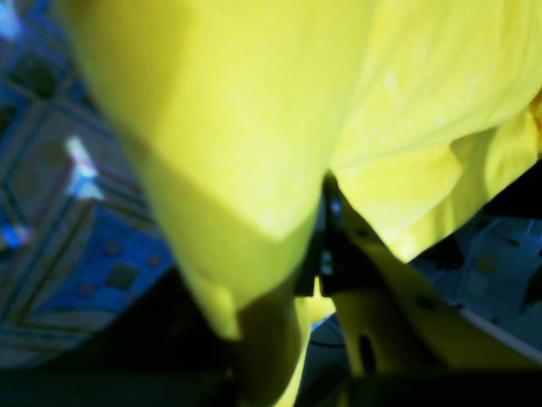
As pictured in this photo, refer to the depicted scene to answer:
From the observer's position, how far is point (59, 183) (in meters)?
0.078

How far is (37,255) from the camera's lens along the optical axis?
8.1 cm

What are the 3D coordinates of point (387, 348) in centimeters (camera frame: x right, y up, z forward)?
(2.6, -3.2, 6.6)

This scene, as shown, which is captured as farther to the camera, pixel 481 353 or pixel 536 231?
pixel 536 231

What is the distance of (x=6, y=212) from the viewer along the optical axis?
74 millimetres

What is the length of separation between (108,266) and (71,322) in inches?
0.72

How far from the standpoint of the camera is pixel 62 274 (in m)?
0.085

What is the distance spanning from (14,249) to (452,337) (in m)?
0.098

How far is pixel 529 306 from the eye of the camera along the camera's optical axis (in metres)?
1.920

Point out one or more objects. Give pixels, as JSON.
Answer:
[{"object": "T-shirt", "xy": [270, 85]}]

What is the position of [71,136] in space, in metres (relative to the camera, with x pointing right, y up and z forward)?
(-0.046, 0.016, 0.076)

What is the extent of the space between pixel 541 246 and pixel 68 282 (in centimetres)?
263.7

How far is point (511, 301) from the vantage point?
191.7 centimetres

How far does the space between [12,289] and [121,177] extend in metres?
0.037

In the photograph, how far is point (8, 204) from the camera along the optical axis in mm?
74

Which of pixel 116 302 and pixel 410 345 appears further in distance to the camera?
pixel 116 302

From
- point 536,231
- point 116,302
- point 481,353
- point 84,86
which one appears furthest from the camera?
point 536,231

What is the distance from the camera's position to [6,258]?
0.077 meters
